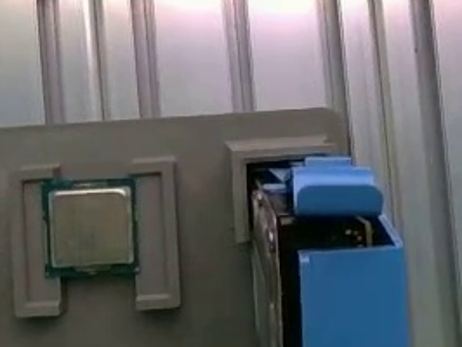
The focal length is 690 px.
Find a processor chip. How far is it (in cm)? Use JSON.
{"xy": [87, 216], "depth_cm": 26.5}
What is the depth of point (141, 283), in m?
0.269
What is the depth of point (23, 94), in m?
0.285
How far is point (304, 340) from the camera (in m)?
0.131
